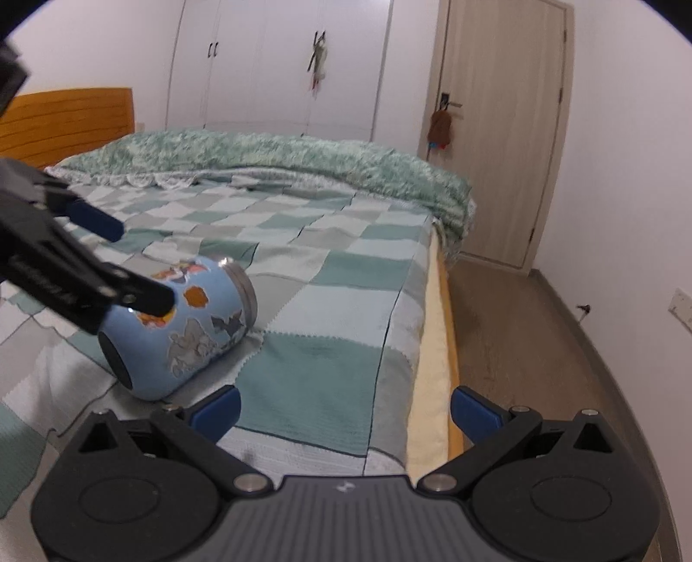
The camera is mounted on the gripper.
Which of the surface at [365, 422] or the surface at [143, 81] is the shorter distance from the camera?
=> surface at [365, 422]
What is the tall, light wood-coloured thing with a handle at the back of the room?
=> It is a closed door.
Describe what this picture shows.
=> A bedroom seen from a gripper's camera, with a light blue cylindrical object decorated with cartoon pictures lying on a bed with a green, grey and white checked cover, another gripper reaching in from the left, and white cupboards and a wooden door behind.
